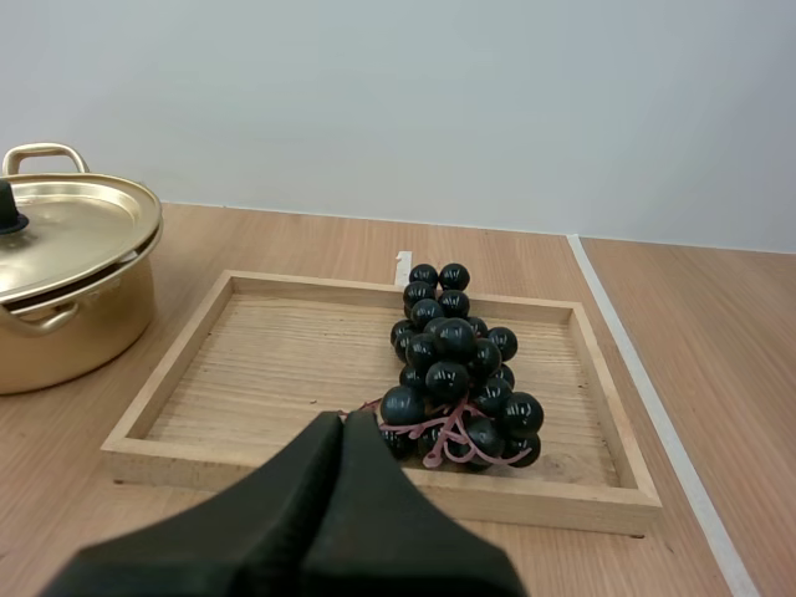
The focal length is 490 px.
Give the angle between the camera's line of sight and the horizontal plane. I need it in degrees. 36
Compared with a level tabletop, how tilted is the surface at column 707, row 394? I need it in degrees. 0
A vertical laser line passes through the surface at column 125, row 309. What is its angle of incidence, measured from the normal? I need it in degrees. 78
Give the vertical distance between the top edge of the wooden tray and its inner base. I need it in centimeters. 1.6
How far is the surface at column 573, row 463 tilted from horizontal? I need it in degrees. 1
